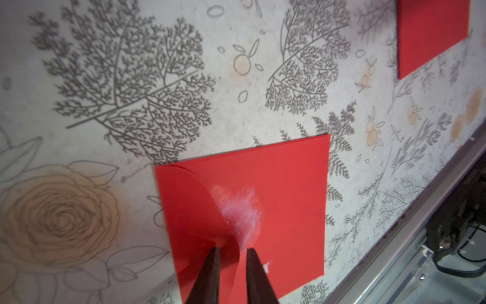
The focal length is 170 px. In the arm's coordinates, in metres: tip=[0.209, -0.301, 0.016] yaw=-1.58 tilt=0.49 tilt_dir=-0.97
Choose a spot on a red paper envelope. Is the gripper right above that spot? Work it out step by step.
Red paper envelope: at (242, 200)
Where the gripper would land: (233, 248)
Error right in the image ~ 0.006 m
Error up in the image ~ 0.027 m
Image right, in the arm's axes = (cos(yaw), sin(yaw)) = (cos(-1.58), sin(-1.58)) = (-0.009, -1.000)
Image up, in the arm's axes = (-sin(yaw), cos(yaw)) = (1.000, -0.009)
Move = error right * image right + error up * image up = 0.006 * (-0.009, -1.000) + 0.027 * (1.000, -0.009) = (0.027, -0.006) m
Target = tip + move = (0.209, -0.301) + (0.027, -0.006) = (0.236, -0.307) m
Length of the move = sqrt(0.027**2 + (-0.006)**2) = 0.028 m
Lined up (within 0.02 m)? 0.028 >= 0.02, so no
